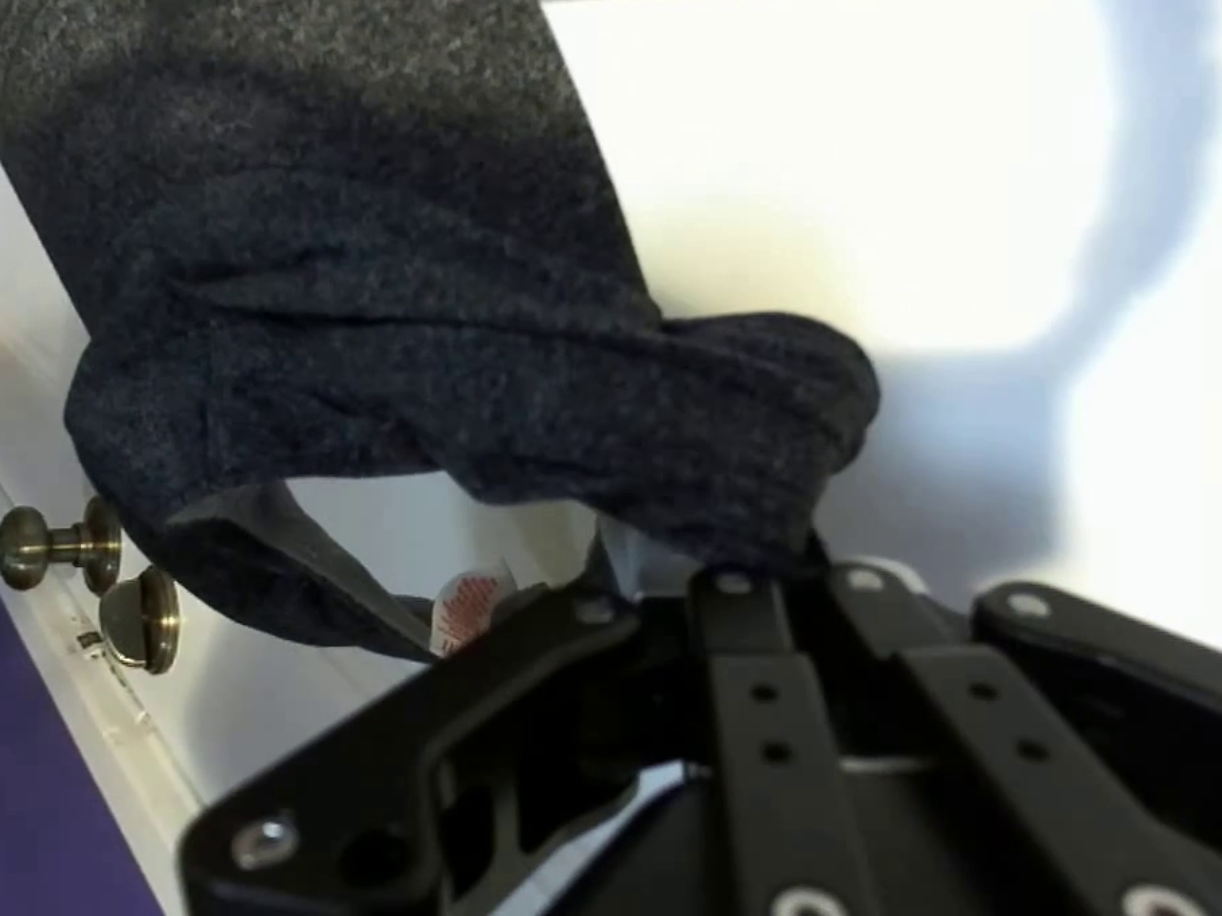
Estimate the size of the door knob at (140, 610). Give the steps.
Actual span: about 5.3 cm
Edge pixels: (140, 574), (140, 667)
Span in pixels = 667 - 574 = 93 px
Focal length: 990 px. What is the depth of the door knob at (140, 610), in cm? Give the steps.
Distance from the camera = focal length * actual span / span in pixels = 990 * 5.3 / 93 = 56.4 cm
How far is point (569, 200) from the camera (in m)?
0.147
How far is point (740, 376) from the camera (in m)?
0.133
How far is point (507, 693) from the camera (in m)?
0.105
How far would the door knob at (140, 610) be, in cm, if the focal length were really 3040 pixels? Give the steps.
Distance from the camera = focal length * actual span / span in pixels = 3040 * 5.3 / 93 = 173.2 cm
